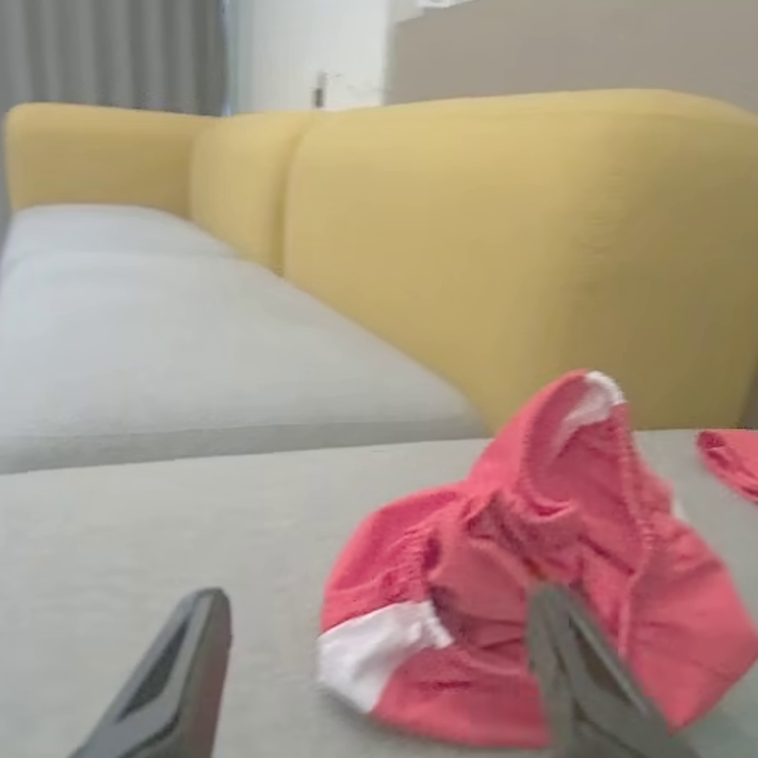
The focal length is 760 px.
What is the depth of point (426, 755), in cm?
29.9
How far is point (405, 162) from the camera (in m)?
1.132
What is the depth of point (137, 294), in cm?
113.0
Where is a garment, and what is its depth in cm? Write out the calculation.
Location: (560, 506)
Endpoints: (360, 708), (678, 518)
Apparent size = √((678 − 360)² + (708 − 518)²) = 370 px
Real size ≈ 15.5 cm
Distance = focal length × real size ÷ apparent size = 760 × 15.5 ÷ 370 = 31.8 cm
